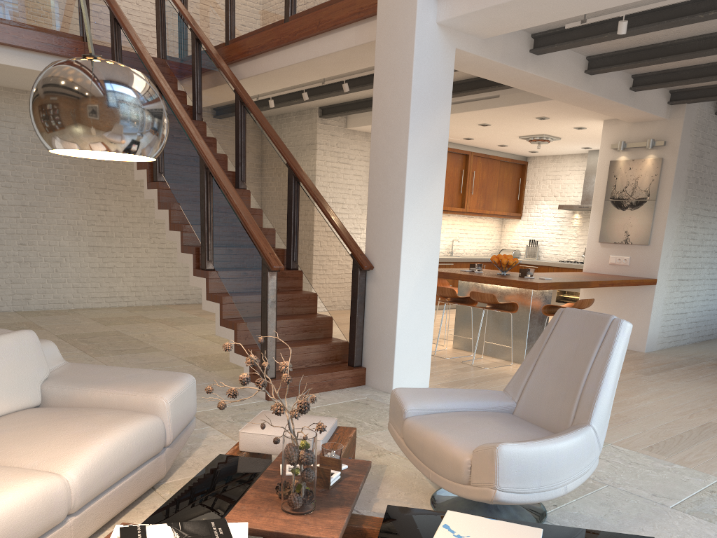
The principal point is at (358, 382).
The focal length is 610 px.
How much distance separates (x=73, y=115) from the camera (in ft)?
4.49

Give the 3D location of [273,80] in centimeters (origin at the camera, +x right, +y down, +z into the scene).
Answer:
(-93, -331, 670)

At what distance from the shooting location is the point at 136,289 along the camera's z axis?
9410mm

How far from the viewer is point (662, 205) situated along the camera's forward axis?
730cm

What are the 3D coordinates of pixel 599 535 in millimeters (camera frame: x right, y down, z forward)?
(844, 536, 2143)

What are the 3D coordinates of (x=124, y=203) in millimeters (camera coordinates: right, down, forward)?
(-3454, -2651, 9028)

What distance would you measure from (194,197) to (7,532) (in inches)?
159

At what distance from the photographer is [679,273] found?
25.6ft

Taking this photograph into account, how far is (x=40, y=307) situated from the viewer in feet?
28.2

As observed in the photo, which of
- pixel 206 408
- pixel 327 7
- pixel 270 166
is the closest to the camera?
pixel 206 408

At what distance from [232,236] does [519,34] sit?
2978 mm

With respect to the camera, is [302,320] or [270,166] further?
[270,166]

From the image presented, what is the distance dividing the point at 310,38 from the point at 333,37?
0.36 m

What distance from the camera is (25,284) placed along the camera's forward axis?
332 inches

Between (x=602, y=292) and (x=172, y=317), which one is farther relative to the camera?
(x=172, y=317)

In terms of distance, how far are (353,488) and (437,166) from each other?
3.43 meters

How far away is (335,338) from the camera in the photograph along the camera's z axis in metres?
5.61

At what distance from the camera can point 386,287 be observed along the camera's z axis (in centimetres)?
505

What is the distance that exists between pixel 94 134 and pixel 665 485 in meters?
3.38

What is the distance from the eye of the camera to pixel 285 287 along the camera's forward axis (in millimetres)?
5829

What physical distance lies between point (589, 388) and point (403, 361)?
2.37m

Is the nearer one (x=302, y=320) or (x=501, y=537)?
(x=501, y=537)

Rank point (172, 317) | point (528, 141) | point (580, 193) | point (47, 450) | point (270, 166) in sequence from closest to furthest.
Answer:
point (47, 450), point (270, 166), point (172, 317), point (528, 141), point (580, 193)
